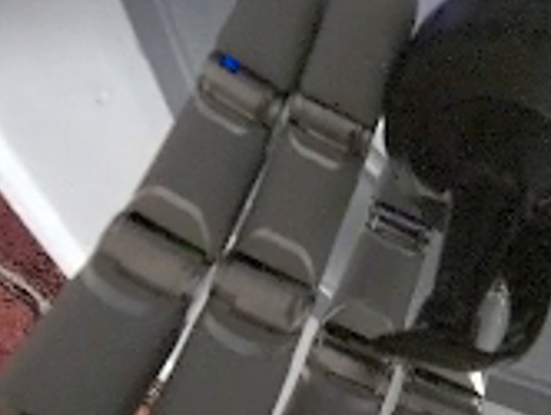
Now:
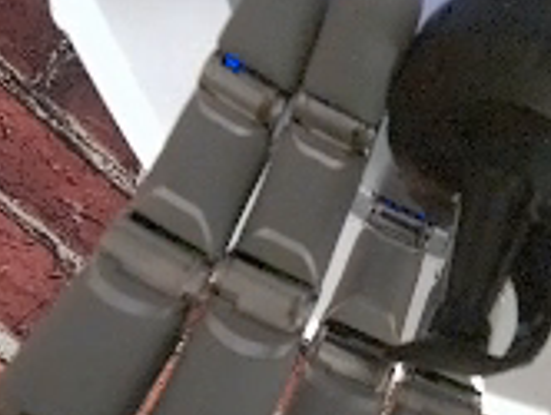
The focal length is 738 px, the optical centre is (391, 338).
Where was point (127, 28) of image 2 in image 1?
[40, 150]
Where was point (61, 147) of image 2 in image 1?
hidden
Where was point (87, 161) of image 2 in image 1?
hidden
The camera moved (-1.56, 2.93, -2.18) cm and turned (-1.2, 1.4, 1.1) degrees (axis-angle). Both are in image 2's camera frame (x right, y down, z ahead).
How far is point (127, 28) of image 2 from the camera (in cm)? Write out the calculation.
Match in image 1: (40, 150)
Lens distortion: small, but non-square pixels can throw off triangulation
Estimated depth ≈ 17.3 cm
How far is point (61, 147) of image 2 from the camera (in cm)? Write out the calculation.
Match in image 1: hidden, so can't triangulate
Estimated depth ≈ 48.4 cm
